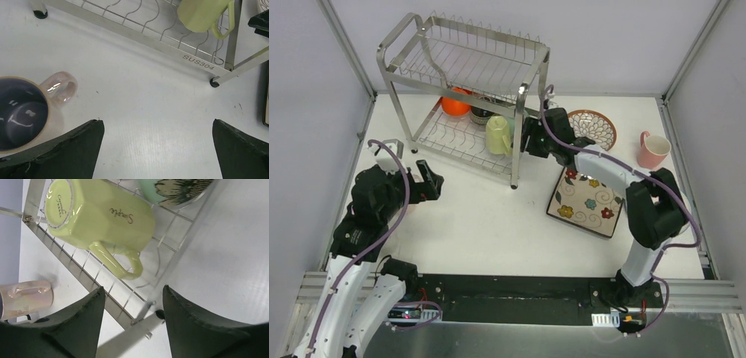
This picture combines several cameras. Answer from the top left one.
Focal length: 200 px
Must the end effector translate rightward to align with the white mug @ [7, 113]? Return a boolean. False
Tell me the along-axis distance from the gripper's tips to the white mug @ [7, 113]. The forward distance from the fingertips along the gripper's pointing direction to the white mug @ [7, 113] is 88 mm.
